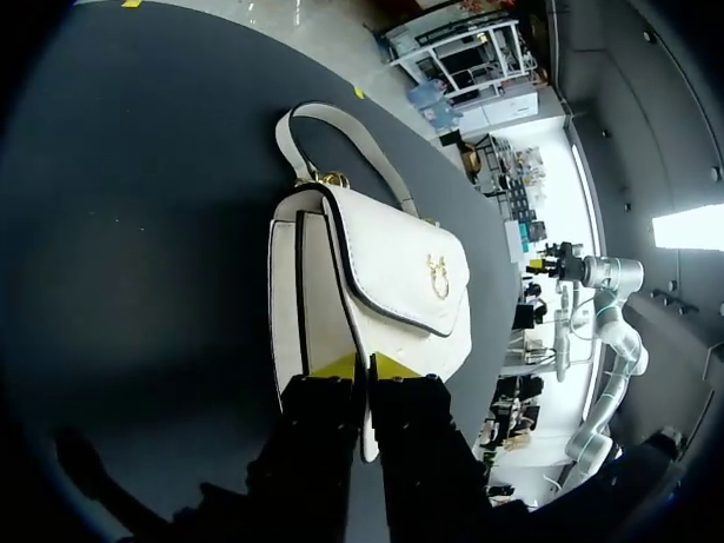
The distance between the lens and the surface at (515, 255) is 63.6 in.
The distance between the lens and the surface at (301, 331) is 4.8 in.
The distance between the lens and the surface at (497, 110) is 129.0 in.
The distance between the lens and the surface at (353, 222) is 4.6 in.
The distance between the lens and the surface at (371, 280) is 4.6 in.
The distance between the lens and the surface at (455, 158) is 157.0 in.
